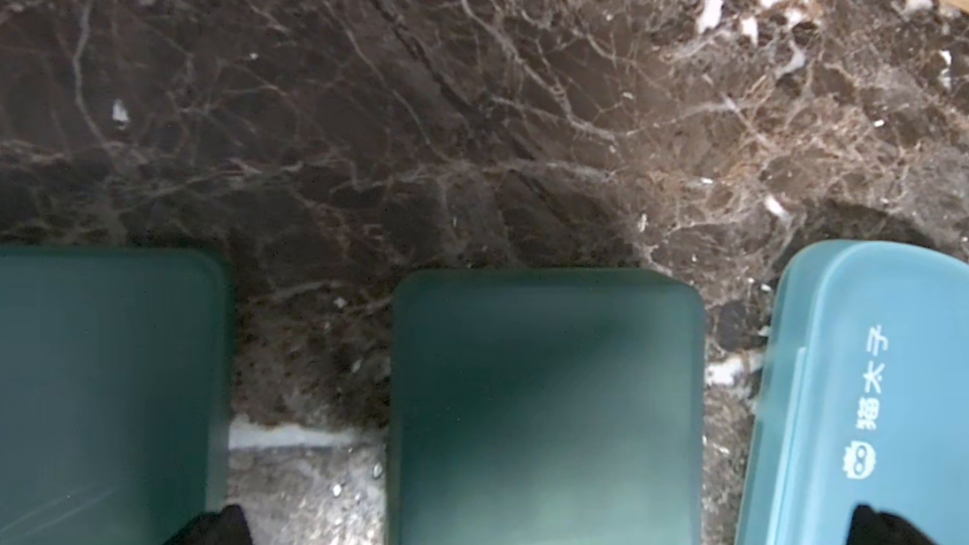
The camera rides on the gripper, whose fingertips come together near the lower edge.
### The gripper needs to line up with the green case at (x=548, y=368); what side-to-side move does that take (metres)? Format: JSON Use signs: + is right.
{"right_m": -0.003}

### The gripper needs to line up with the blue case at (x=889, y=327); what side-to-side move does that take (metres)? Format: JSON Use signs: + is right.
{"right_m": 0.089}

### Need depth of the blue case at (x=889, y=327) from the camera. (Unit: metres) Format: JSON
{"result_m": 0.162}

### Does the TCP fall short of the green case at (x=548, y=368) after 0.02 meters along its heading? Format: JSON
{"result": true}

### In the wrist camera, up or down from the end effector centerline, how far is the green case at (x=548, y=368) (metres)? Format: JSON Count down as positive.
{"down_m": -0.004}

